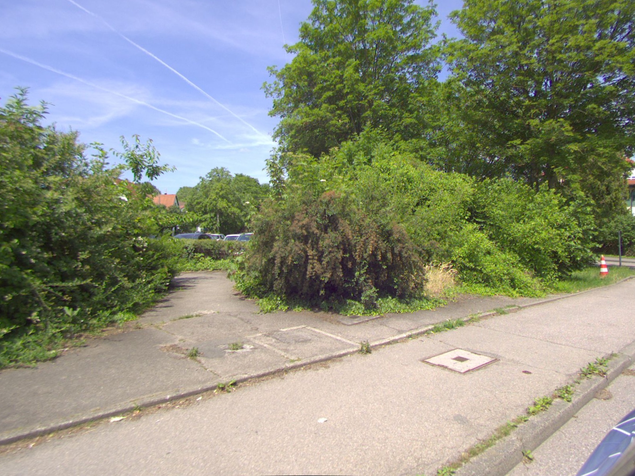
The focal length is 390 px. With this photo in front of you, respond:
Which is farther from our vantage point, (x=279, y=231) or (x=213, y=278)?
(x=213, y=278)

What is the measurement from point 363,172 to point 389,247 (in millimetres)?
5169

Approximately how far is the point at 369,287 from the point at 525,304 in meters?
2.90

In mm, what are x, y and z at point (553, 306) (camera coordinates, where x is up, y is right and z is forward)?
(-1218, 4367, 7417)

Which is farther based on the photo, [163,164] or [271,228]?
[163,164]

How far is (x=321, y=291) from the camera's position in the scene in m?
6.70

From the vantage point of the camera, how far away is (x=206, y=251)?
1564 cm

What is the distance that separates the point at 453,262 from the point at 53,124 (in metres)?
8.87

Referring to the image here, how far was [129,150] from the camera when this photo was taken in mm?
10085

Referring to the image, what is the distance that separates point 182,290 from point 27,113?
15.1 ft

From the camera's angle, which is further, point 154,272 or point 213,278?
point 213,278

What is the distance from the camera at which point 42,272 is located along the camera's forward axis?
17.4 ft

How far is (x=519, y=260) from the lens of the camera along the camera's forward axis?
1025 cm

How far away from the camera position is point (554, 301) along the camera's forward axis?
7.94m

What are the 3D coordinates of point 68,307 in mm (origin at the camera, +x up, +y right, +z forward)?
(-955, -3578, 5585)

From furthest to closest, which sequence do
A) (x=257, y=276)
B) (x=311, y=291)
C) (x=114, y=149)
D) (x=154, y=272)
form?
(x=114, y=149) → (x=154, y=272) → (x=257, y=276) → (x=311, y=291)

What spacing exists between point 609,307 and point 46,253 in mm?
9572

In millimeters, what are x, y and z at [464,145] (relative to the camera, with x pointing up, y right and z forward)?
(7677, 12675, 34136)

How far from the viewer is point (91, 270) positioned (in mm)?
6145

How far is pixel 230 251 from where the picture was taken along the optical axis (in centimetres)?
679

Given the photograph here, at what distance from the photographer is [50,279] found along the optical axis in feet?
17.3

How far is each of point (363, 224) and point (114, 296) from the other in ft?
13.4

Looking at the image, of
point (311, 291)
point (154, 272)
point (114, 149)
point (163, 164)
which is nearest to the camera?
point (311, 291)
